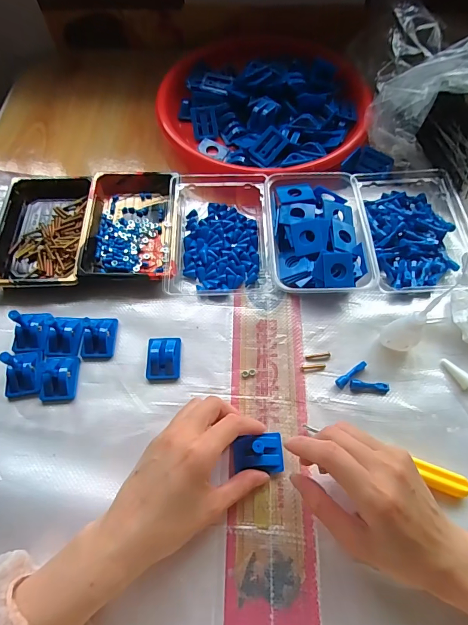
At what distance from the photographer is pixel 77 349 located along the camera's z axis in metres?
0.398

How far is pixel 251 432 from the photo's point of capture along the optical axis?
32.9 cm

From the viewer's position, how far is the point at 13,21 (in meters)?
1.125

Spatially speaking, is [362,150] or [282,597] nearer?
[282,597]

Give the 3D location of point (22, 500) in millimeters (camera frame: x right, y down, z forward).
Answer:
(-185, 164, 330)

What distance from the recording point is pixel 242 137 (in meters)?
0.543

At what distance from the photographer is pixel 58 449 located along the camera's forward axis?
1.157 feet

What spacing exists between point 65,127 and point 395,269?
52.0cm

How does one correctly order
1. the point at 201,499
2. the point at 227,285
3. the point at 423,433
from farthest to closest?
1. the point at 227,285
2. the point at 423,433
3. the point at 201,499

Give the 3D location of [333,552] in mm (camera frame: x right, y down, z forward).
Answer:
(82, 198, 311)

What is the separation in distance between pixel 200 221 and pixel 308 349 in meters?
0.209

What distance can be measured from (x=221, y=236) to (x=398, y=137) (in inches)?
10.81

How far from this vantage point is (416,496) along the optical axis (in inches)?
10.59

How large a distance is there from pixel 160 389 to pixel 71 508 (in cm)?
12.5

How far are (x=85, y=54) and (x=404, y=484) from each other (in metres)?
0.775

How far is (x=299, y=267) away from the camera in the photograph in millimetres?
429

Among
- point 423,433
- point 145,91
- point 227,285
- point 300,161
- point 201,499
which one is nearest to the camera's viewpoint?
point 201,499

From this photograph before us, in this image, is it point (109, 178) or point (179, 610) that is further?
point (109, 178)

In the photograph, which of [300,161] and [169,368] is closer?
[169,368]

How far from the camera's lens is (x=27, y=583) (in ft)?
0.893

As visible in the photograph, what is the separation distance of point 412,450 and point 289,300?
0.191 m

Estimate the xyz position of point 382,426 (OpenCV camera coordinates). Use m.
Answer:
(0.141, 0.108, 0.359)

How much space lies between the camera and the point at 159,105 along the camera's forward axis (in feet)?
1.763
